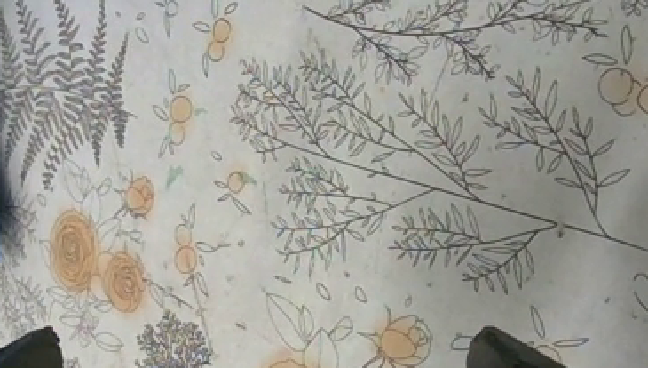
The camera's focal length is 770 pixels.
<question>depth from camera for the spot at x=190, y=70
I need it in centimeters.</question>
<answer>The spot at x=190, y=70 sits about 30.9 centimeters away.</answer>
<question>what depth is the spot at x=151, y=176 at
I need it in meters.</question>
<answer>It's roughly 0.323 meters from the lens.</answer>
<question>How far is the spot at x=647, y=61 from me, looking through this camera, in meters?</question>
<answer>0.204 meters, roughly.</answer>
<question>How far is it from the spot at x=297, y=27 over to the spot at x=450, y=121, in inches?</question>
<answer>They're about 2.8 inches apart.</answer>
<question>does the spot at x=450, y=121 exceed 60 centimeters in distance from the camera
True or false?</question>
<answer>false</answer>
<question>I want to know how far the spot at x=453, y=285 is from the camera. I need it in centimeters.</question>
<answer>23.5 centimeters.</answer>
